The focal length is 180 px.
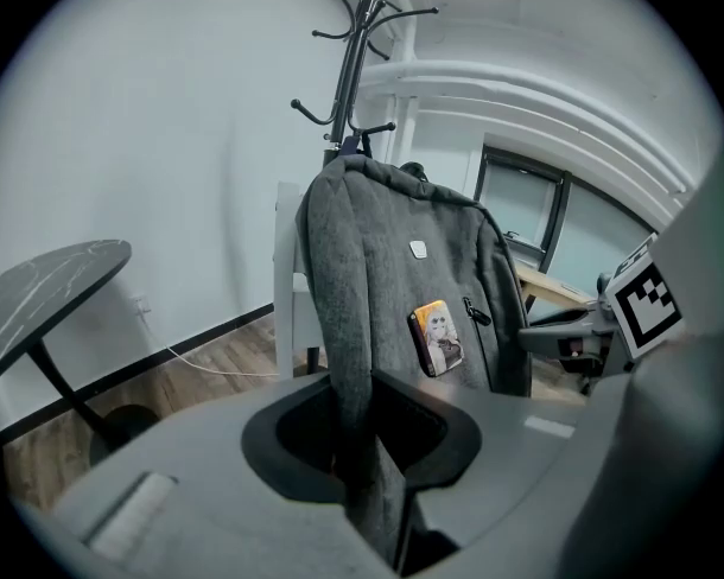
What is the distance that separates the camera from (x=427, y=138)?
1.342 m

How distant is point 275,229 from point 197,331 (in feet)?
3.748

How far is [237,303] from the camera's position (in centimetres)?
104.3

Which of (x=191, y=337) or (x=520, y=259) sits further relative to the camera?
(x=520, y=259)

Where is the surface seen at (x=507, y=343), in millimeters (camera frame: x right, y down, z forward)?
(180, 68, 184)

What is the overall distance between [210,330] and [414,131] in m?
2.373

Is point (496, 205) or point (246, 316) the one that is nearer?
point (246, 316)

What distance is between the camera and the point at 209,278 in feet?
2.698

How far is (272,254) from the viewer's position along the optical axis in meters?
1.150

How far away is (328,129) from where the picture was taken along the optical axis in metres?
1.075

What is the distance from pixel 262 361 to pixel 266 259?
0.665 m

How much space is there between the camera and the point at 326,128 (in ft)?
3.485

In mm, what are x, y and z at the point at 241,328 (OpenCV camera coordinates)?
(-830, 272, 1082)

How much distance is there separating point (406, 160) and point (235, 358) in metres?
1.973

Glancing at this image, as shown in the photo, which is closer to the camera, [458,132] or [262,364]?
[262,364]

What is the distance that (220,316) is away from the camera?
0.949 meters

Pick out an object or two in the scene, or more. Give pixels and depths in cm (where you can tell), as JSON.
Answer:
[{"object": "backpack", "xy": [392, 293]}, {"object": "chair", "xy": [287, 281], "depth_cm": 21.9}]

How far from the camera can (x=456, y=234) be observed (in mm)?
225
